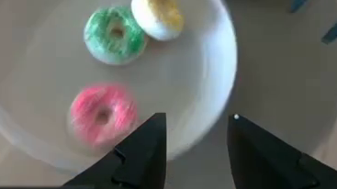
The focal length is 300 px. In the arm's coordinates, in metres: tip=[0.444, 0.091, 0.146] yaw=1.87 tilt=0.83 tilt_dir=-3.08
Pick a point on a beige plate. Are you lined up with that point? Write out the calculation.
Beige plate: at (17, 19)
Spot straight below the gripper: (144, 177)
Gap right in the picture ≈ -0.109 m
Gap up in the picture ≈ 0.109 m
Picture right, in the arm's axes = (cos(yaw), sin(yaw)) = (cos(1.87), sin(1.87)) = (-0.295, 0.956)
Picture up, in the arm's axes = (-sin(yaw), cos(yaw)) = (-0.956, -0.295)
Move = gap right × picture right + gap up × picture up = -0.109 × (-0.295, 0.956) + 0.109 × (-0.956, -0.295) = (-0.072, -0.136) m
New position = tip + move = (0.444, 0.091) + (-0.072, -0.136) = (0.372, -0.045) m
Length of the move = √((-0.072)² + (-0.136)²) = 0.154 m
Lined up (within 0.02 m)? 0.154 ≥ 0.02, so no
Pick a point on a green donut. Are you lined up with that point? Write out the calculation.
Green donut: at (115, 34)
Spot straight below the gripper: (144, 177)
Gap right in the picture ≈ -0.034 m
Gap up in the picture ≈ 0.104 m
Picture right, in the arm's axes = (cos(yaw), sin(yaw)) = (cos(1.87), sin(1.87)) = (-0.295, 0.956)
Picture up, in the arm's axes = (-sin(yaw), cos(yaw)) = (-0.956, -0.295)
Move = gap right × picture right + gap up × picture up = -0.034 × (-0.295, 0.956) + 0.104 × (-0.956, -0.295) = (-0.089, -0.063) m
New position = tip + move = (0.444, 0.091) + (-0.089, -0.063) = (0.355, 0.028) m
Length of the move = √((-0.089)² + (-0.063)²) = 0.109 m
Lined up (within 0.02 m)? 0.109 ≥ 0.02, so no
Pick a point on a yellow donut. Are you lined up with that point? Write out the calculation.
Yellow donut: at (158, 9)
Spot straight below the gripper: (144, 177)
Gap right in the picture ≈ -0.003 m
Gap up in the picture ≈ 0.122 m
Picture right, in the arm's axes = (cos(yaw), sin(yaw)) = (cos(1.87), sin(1.87)) = (-0.295, 0.956)
Picture up, in the arm's axes = (-sin(yaw), cos(yaw)) = (-0.956, -0.295)
Move = gap right × picture right + gap up × picture up = -0.003 × (-0.295, 0.956) + 0.122 × (-0.956, -0.295) = (-0.116, -0.039) m
New position = tip + move = (0.444, 0.091) + (-0.116, -0.039) = (0.328, 0.052) m
Length of the move = √((-0.116)² + (-0.039)²) = 0.122 m
Lined up (within 0.02 m)? 0.122 ≥ 0.02, so no
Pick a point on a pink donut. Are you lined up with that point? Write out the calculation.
Pink donut: at (101, 114)
Spot straight below the gripper: (144, 177)
Gap right in the picture ≈ -0.038 m
Gap up in the picture ≈ 0.038 m
Picture right, in the arm's axes = (cos(yaw), sin(yaw)) = (cos(1.87), sin(1.87)) = (-0.295, 0.956)
Picture up, in the arm's axes = (-sin(yaw), cos(yaw)) = (-0.956, -0.295)
Move = gap right × picture right + gap up × picture up = -0.038 × (-0.295, 0.956) + 0.038 × (-0.956, -0.295) = (-0.025, -0.048) m
New position = tip + move = (0.444, 0.091) + (-0.025, -0.048) = (0.419, 0.043) m
Length of the move = √((-0.025)² + (-0.048)²) = 0.054 m
Lined up (within 0.02 m)? 0.054 ≥ 0.02, so no
